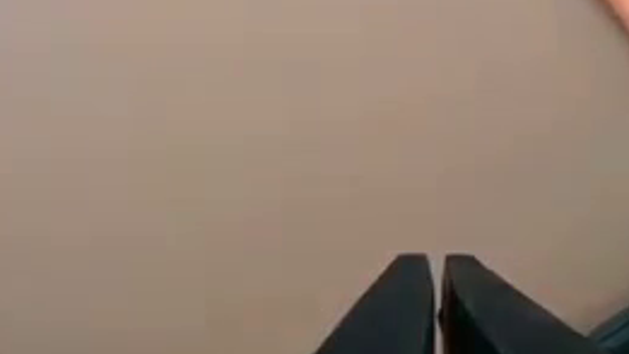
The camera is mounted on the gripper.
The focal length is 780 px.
(1) Between the spot at pixel 622,254 and the spot at pixel 157,335, which is nearer the lens?
Solution: The spot at pixel 157,335
(2) How far into the scene is the spot at pixel 415,97, counting from the camera? [inches]
Solution: 12.7 in
(3) What's farther from the viewpoint: the spot at pixel 112,148 or the spot at pixel 485,56?
Solution: The spot at pixel 485,56
